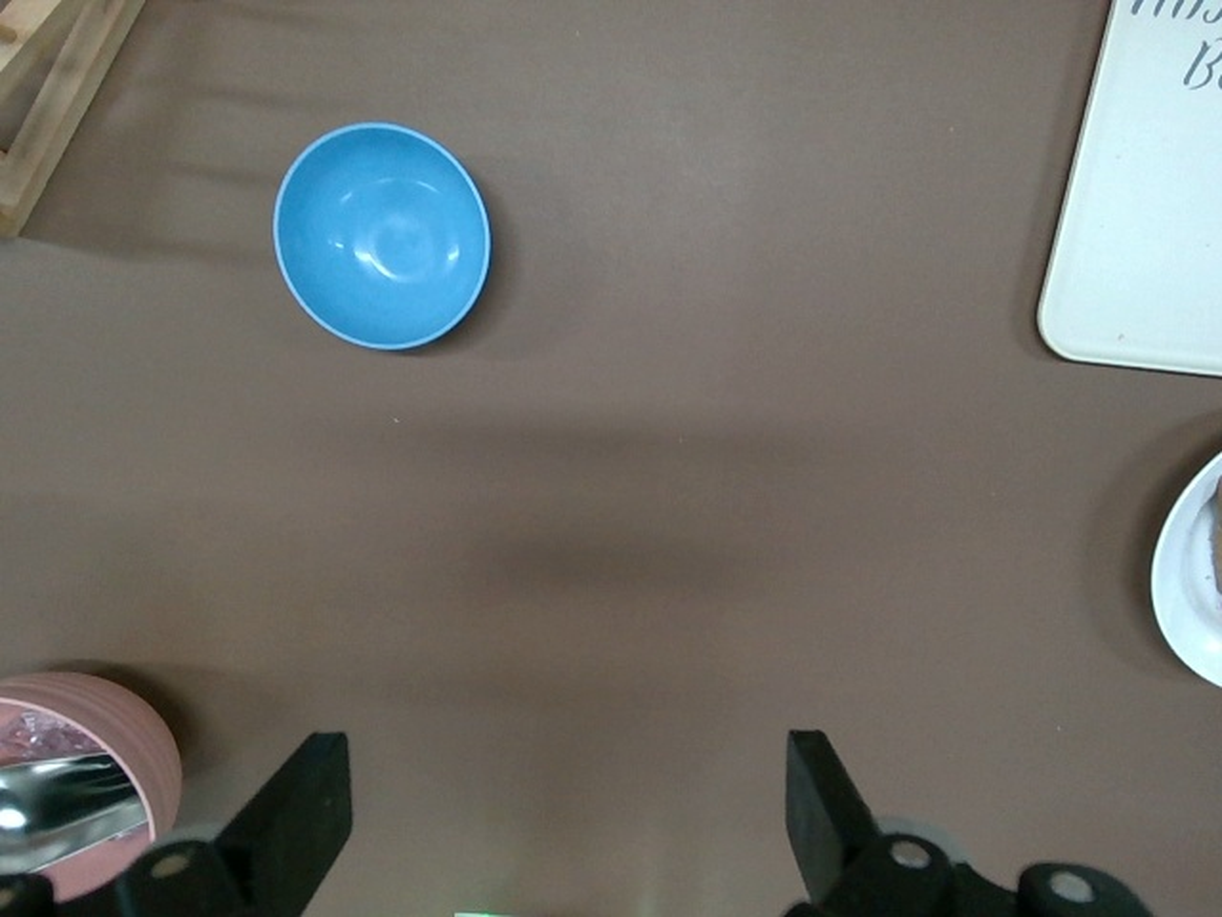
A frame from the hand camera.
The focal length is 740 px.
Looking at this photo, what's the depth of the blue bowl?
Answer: I'd say 489 millimeters.
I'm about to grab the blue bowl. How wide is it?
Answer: I'd say 132 millimeters.
